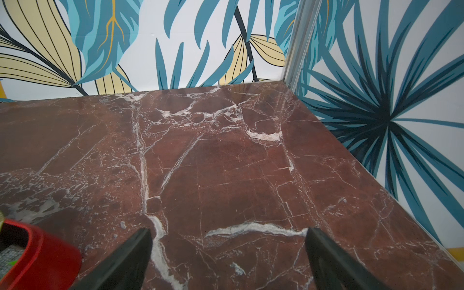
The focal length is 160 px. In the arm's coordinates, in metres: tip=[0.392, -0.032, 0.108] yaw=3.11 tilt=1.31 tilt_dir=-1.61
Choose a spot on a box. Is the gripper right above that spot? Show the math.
Box: at (50, 248)
Where the gripper would land: (225, 276)
Offset right in the picture ≈ -0.141 m
Offset up in the picture ≈ 0.007 m
Picture right, in the arm's axes = (cos(yaw), sin(yaw)) = (cos(3.11), sin(3.11)) = (-1.000, 0.032)
Picture up, in the arm's axes = (-sin(yaw), cos(yaw)) = (-0.032, -1.000)
Move = offset right × picture right + offset up × picture up = -0.141 × (-1.000, 0.032) + 0.007 × (-0.032, -1.000) = (0.141, -0.012) m
Goal = tip + move = (0.392, -0.032) + (0.141, -0.012) = (0.533, -0.044) m
Length of the move = √(0.141² + (-0.012)²) = 0.142 m
Lined up (within 0.02 m)? 0.142 ≥ 0.02, so no
